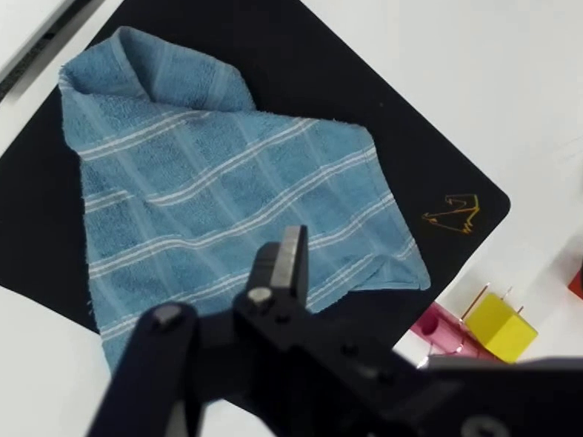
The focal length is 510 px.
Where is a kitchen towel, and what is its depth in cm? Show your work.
Position in the image: (208, 170)
Opposite edges: (84, 206), (369, 134)
Size in the image = √((369 - 84)² + (206 - 134)²) = 294 px
Real size ≈ 27.0 cm
Depth = focal length · real size / size in the image = 510 · 27.0 / 294 = 46.8 cm
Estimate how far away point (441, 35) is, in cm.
49.4
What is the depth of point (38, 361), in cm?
49.6
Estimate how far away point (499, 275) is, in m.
0.596
